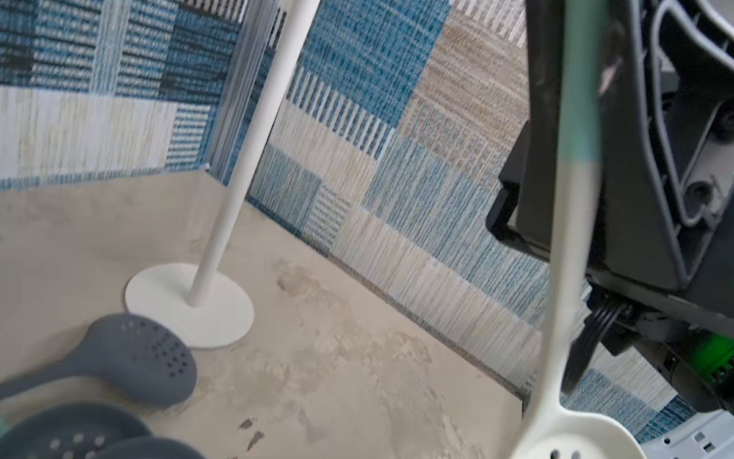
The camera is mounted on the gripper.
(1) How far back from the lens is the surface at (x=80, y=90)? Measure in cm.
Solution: ~59.8 cm
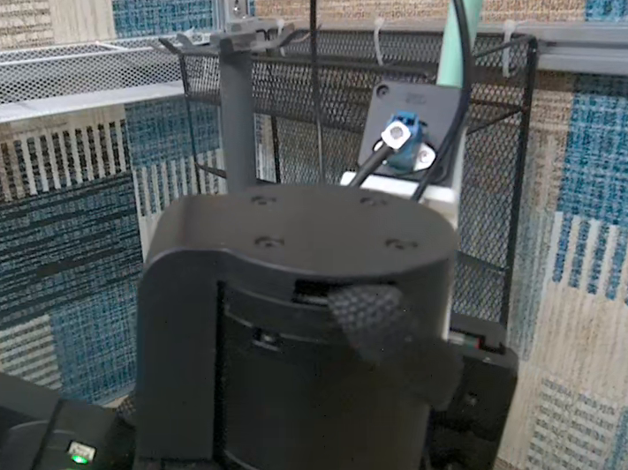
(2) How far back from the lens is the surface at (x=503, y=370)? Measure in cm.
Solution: ~22.3 cm
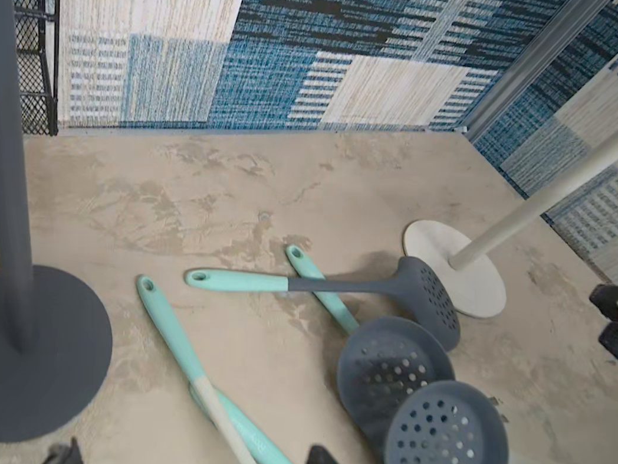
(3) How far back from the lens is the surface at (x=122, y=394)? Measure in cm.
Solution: ~28.2 cm
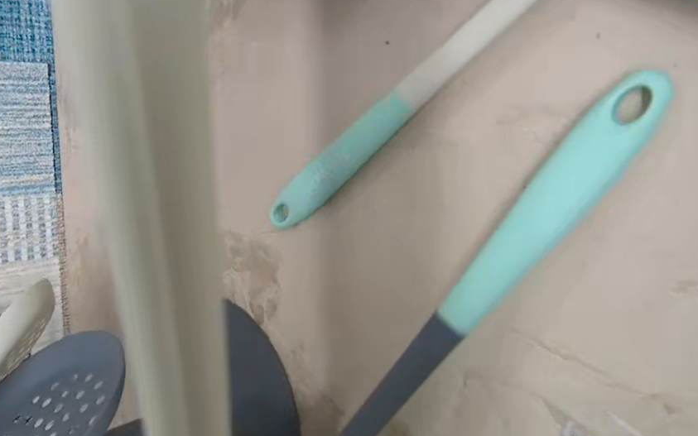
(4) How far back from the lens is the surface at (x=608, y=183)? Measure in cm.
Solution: ~22.7 cm
